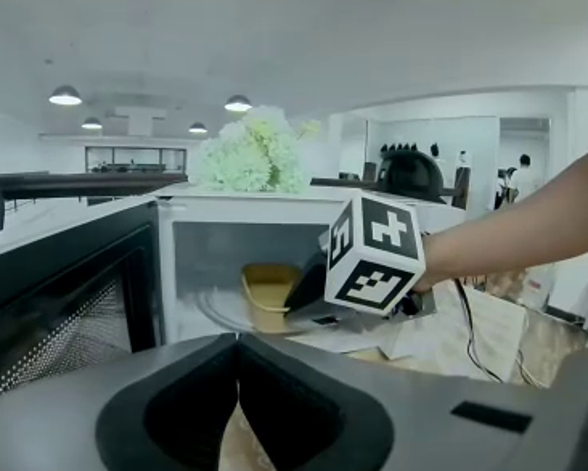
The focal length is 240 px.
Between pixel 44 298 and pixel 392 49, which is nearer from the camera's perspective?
pixel 44 298

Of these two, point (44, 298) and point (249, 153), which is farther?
point (249, 153)

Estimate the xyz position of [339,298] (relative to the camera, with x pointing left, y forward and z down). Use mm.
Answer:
(-43, 229, 58)

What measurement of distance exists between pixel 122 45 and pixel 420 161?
15.282 ft

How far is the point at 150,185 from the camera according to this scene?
70.3 centimetres

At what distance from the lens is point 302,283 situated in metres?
0.334

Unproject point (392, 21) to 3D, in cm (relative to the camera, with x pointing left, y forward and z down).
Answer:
(-155.8, 268.6, -288.6)

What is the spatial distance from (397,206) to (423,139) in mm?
5450

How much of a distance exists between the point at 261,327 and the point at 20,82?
19.873 ft

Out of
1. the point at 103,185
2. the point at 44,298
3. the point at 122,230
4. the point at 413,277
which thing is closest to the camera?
the point at 44,298

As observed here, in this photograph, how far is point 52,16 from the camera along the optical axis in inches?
57.35

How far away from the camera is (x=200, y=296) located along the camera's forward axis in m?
0.408

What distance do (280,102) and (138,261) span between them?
5436 mm

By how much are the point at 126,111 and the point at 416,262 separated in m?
6.798

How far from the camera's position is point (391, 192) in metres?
0.963

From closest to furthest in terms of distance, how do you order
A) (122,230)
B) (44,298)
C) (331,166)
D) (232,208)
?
(44,298), (122,230), (232,208), (331,166)

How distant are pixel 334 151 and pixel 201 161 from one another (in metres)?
4.697

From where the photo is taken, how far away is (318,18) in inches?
115.55

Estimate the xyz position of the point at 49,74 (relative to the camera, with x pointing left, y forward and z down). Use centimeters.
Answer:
(436.7, 243.6, -299.1)

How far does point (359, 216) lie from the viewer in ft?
0.701

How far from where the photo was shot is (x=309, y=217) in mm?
286

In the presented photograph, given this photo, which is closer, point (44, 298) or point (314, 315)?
point (44, 298)

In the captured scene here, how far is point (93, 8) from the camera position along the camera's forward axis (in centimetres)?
173.2
